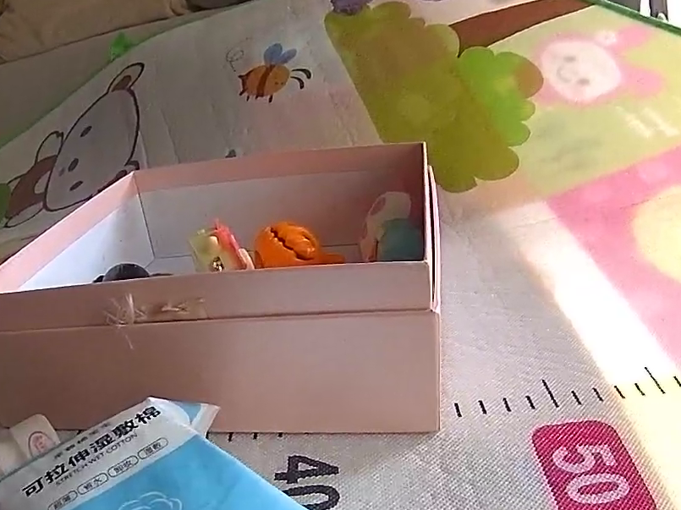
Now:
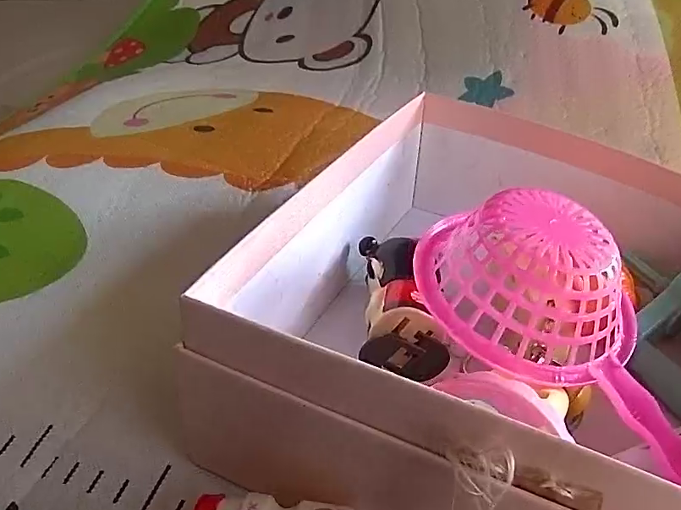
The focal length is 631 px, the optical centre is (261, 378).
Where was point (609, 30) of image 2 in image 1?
[305, 82]
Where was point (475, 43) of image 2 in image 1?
[212, 136]
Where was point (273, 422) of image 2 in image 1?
[25, 353]
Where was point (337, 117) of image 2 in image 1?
hidden
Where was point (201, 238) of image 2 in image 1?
hidden
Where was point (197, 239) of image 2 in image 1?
hidden
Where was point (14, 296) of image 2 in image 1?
out of view
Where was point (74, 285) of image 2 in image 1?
out of view
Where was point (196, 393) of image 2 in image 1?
out of view
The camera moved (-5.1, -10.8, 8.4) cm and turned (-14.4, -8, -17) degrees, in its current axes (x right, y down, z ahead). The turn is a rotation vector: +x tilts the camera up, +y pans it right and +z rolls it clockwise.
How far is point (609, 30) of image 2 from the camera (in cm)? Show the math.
Match in image 1: (305, 82)
Lens distortion: too large to triangulate
Depth by eye ≈ 36.7 cm
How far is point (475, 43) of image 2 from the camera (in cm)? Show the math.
Match in image 1: (212, 136)
Lens distortion: too large to triangulate
Depth by eye ≈ 44.4 cm
